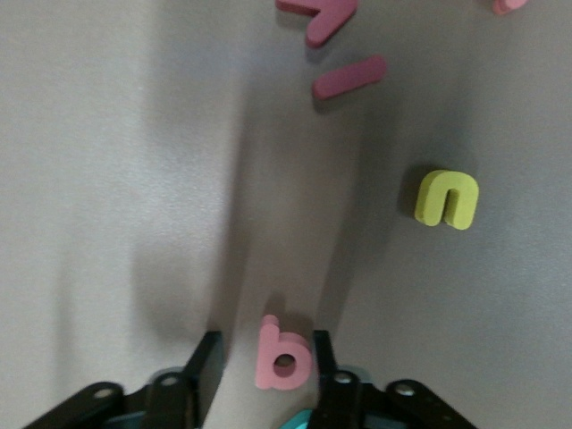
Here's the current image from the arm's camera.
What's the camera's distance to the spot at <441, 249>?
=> About 6.2 inches
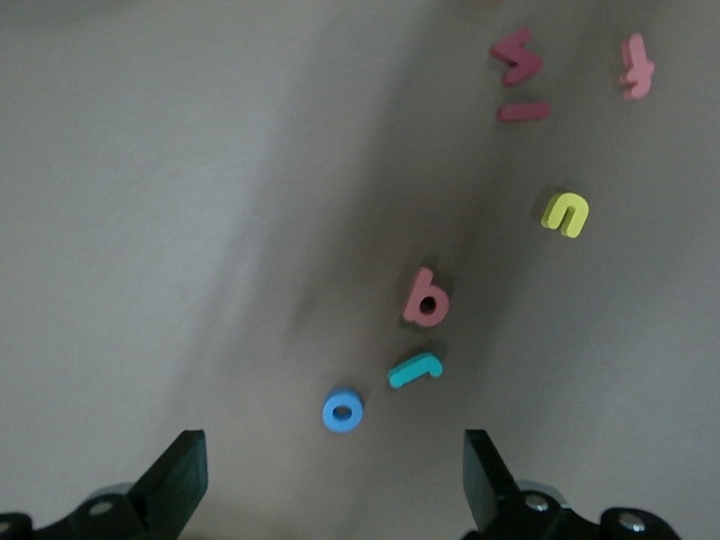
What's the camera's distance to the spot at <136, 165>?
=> About 9.0 inches
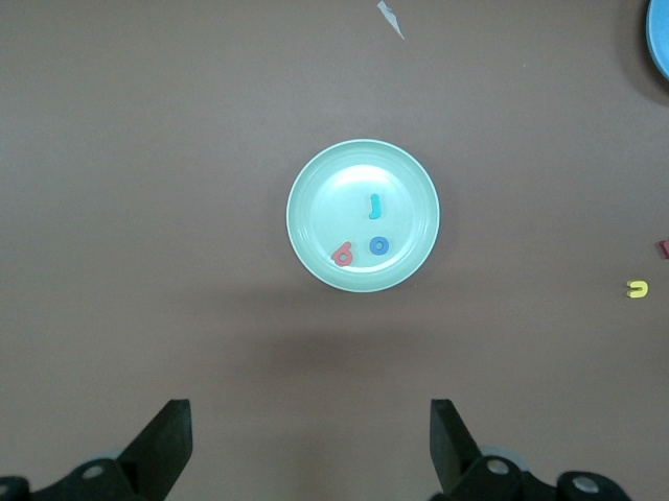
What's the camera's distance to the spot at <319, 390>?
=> About 23.0 inches
